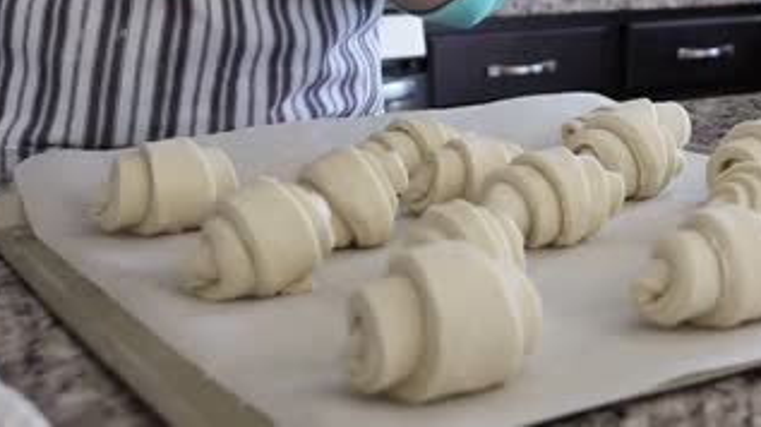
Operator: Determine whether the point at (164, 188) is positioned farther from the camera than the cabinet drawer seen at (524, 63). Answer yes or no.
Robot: no
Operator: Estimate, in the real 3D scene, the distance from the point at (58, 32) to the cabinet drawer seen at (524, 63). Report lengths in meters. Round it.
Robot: around 1.4 m
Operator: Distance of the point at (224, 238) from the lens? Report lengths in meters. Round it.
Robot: around 2.1 m
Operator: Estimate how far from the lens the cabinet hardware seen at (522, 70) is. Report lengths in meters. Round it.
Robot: around 3.8 m
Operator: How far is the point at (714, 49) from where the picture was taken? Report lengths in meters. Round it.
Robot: around 4.0 m
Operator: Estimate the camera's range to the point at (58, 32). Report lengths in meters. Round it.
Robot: around 2.5 m
